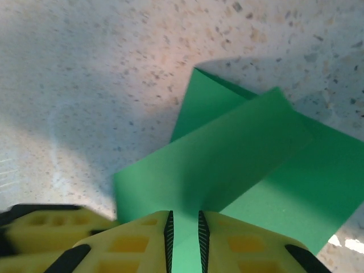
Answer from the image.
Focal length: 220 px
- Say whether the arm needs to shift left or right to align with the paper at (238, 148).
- Right.
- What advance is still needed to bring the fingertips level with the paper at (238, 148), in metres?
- 0.013 metres.
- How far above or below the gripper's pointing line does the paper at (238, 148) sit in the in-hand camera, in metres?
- Up by 0.028 metres.
